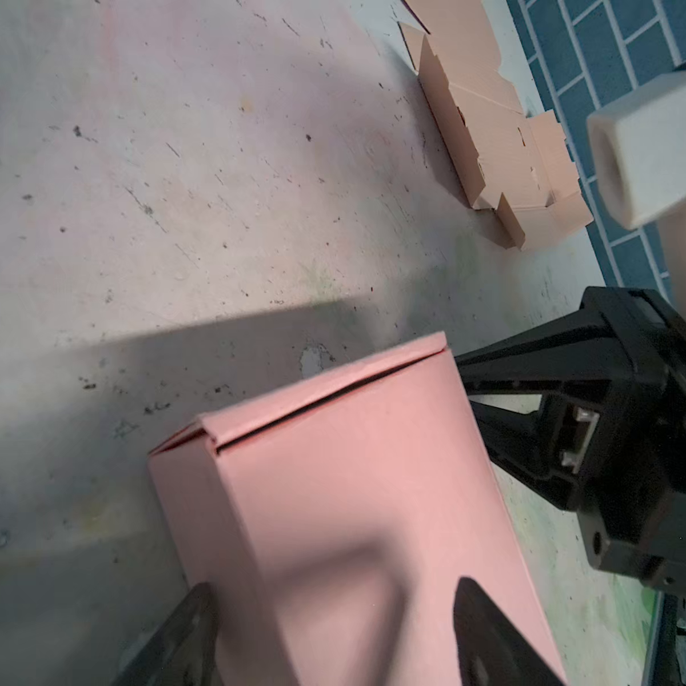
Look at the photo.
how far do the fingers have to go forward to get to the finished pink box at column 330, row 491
around 0.5 inches
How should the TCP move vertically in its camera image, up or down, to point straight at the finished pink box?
up
